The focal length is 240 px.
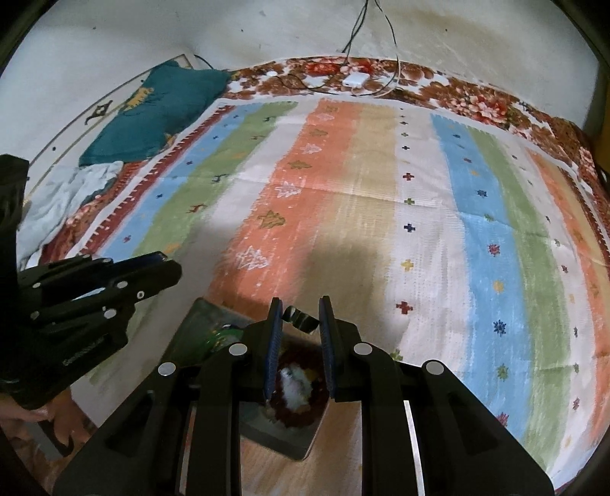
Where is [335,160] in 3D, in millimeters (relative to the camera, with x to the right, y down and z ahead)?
(58, -165, 408)

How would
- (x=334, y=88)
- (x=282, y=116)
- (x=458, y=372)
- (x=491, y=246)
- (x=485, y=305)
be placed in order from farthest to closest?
(x=334, y=88) → (x=282, y=116) → (x=491, y=246) → (x=485, y=305) → (x=458, y=372)

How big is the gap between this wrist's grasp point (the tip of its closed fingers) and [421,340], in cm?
15.5

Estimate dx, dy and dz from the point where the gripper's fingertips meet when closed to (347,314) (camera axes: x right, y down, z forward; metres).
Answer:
(0.045, 0.032, 0.111)

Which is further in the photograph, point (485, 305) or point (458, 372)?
point (485, 305)

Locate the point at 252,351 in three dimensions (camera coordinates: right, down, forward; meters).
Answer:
(-0.019, 0.037, 0.079)

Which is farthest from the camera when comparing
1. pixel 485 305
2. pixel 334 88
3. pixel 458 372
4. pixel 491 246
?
pixel 334 88

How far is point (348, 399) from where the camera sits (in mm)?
67

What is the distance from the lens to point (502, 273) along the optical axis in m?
0.236

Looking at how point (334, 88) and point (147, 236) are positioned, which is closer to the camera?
point (147, 236)

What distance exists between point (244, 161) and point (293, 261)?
0.262 m

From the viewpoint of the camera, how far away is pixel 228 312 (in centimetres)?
18.6

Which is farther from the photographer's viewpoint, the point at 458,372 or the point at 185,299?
the point at 185,299

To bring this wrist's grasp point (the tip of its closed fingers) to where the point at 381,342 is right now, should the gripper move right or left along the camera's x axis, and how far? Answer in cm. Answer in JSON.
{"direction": "right", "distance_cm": 7.8}

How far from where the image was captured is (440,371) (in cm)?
6.2

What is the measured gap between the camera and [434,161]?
0.384 metres

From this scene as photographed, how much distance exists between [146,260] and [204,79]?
93.4cm

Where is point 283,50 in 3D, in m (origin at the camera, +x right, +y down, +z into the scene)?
(-0.093, -0.886, 0.762)

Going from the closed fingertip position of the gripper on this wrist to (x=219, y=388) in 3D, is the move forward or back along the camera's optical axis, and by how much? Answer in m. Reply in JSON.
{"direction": "back", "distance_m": 0.071}

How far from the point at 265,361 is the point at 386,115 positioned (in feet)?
2.054

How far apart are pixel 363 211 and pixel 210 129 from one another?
0.521 metres

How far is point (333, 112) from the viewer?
20.84 inches

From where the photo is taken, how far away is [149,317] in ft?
0.824

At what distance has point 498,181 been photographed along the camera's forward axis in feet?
1.112

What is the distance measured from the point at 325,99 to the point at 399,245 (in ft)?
1.776

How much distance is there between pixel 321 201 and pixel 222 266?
17.1cm

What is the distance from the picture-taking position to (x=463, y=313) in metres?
0.217
